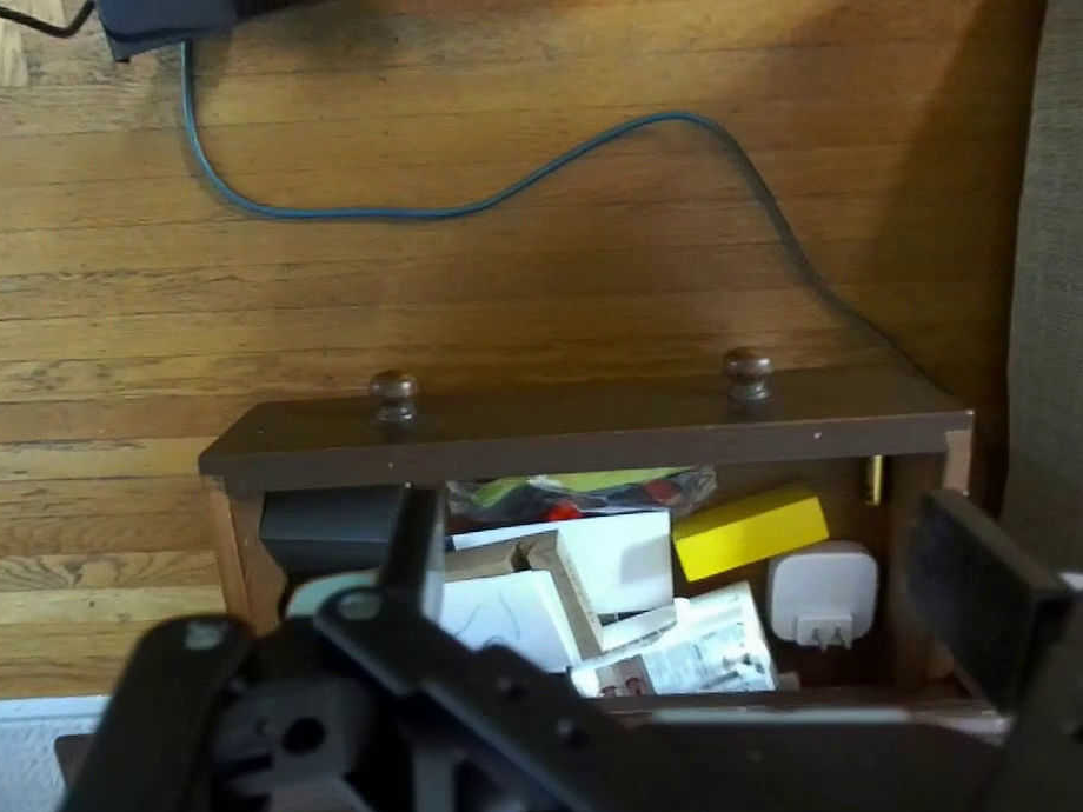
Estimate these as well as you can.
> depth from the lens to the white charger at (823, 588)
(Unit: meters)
0.493 meters, roughly.
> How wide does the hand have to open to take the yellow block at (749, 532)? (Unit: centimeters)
Somewhere near 3.7 centimeters.
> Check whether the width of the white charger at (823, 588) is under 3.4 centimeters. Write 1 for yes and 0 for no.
0
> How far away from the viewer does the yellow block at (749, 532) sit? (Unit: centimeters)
Estimated at 47.7 centimeters.
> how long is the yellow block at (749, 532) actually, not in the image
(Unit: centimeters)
It measures roughly 8.2 centimeters.
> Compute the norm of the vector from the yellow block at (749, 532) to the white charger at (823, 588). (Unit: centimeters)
It's about 6.0 centimeters.
